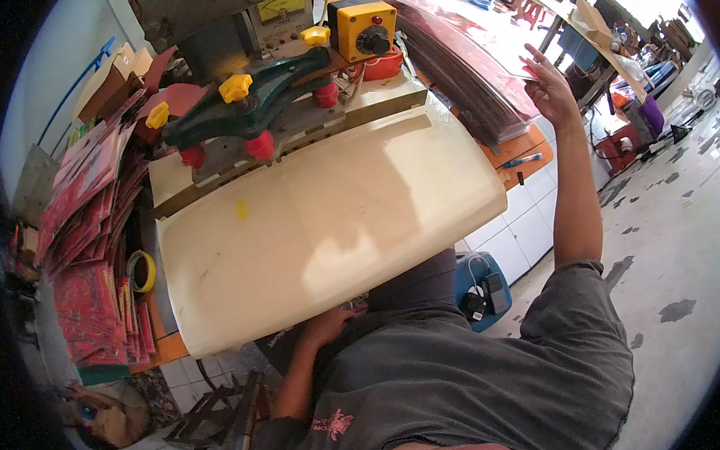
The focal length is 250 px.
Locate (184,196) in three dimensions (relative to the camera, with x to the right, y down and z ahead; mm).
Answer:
(-314, -46, 356)

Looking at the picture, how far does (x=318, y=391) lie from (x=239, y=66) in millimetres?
517

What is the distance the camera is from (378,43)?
0.824 ft

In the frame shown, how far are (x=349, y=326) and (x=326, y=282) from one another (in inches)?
7.20

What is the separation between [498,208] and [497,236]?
0.980 meters

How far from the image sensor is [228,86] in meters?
0.193

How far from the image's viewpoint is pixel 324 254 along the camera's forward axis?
1.255ft

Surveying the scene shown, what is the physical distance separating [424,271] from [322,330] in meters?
0.270

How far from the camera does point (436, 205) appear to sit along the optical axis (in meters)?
0.403

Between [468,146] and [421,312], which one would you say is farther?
[421,312]

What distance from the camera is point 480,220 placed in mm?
415

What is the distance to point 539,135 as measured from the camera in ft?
1.538

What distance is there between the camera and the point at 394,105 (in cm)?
42.4

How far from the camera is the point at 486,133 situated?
454 millimetres

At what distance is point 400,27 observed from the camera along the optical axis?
490mm

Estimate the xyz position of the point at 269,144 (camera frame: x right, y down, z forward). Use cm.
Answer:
(-11.8, -10.2, 29.1)

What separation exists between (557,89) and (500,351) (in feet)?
1.371

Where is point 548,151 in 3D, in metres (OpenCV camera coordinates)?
(0.460, -0.176, 0.452)

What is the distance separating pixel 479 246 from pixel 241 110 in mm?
1291
